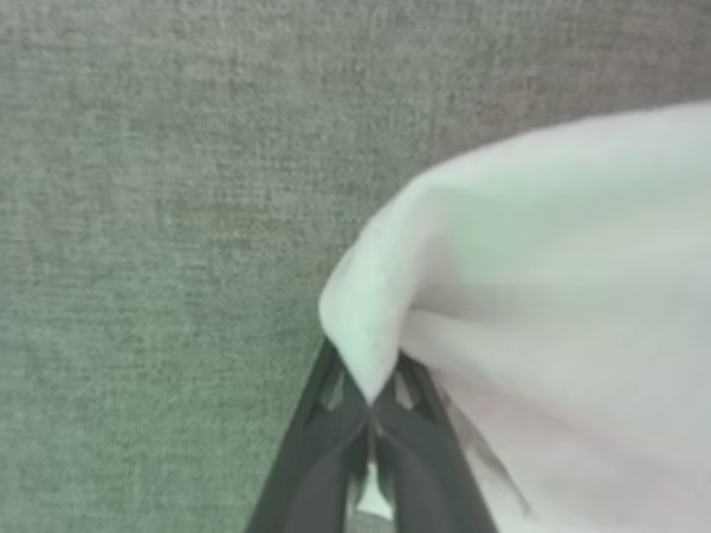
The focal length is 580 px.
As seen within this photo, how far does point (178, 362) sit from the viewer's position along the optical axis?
9.5 centimetres

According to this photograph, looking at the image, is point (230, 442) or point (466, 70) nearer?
point (466, 70)

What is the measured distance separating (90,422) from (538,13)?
0.095 meters

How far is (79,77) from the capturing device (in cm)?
8.1

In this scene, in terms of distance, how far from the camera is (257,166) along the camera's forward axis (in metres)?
0.084

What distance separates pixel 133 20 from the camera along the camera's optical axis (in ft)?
0.256

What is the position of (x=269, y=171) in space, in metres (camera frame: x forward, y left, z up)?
(0.084, 0.012, 0.014)

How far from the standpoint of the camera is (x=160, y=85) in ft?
0.264

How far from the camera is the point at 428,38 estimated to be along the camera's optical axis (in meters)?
0.076

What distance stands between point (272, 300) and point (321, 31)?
4.0 centimetres

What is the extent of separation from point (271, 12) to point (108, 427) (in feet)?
0.237

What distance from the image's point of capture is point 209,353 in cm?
9.4

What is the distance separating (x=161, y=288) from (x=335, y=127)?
3.7 cm

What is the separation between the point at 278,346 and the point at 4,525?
6.4 cm

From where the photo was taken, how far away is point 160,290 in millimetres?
91

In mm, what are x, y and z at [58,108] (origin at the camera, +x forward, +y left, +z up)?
(82, 42, 23)

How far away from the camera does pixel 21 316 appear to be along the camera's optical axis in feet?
0.307

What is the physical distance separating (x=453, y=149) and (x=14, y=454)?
0.090 metres

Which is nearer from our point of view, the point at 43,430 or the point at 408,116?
the point at 408,116

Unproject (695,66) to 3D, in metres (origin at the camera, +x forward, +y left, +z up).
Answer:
(0.076, -0.047, 0.028)
